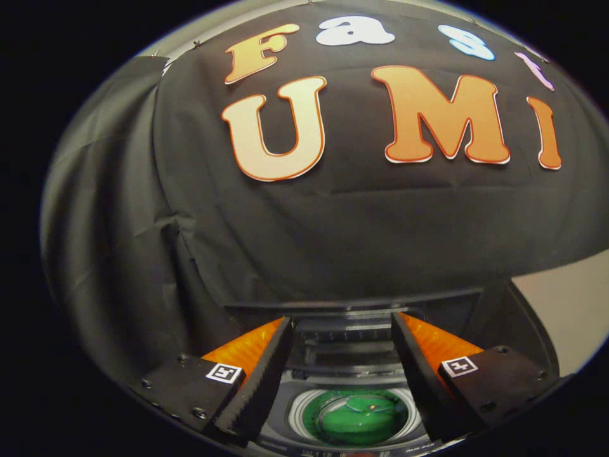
Query: How far away from the viewer does pixel column 226, row 155 sit?
a) 61.7 centimetres
b) 123.6 centimetres
Result: a) 61.7 centimetres
Query: Camera-to-pixel column 500, row 218 range?
a) 41.2 centimetres
b) 24.9 centimetres
Result: a) 41.2 centimetres
Query: What's the camera depth reading for pixel column 488, row 164?
a) 18.6 centimetres
b) 36.7 centimetres
c) 4.8 centimetres
d) 9.5 centimetres
Result: b) 36.7 centimetres
Query: Depth of pixel column 185, row 316 from the viewer?
a) 63.4 centimetres
b) 34.9 centimetres
Result: a) 63.4 centimetres
Query: In terms of distance to the camera, which is greater: pixel column 299, row 252 or pixel column 448, row 212?
a) pixel column 448, row 212
b) pixel column 299, row 252
Result: b) pixel column 299, row 252
Query: How much is the distance from pixel column 448, row 212 to pixel column 299, row 252?
a) 23.3 centimetres
b) 48.7 centimetres
Result: b) 48.7 centimetres
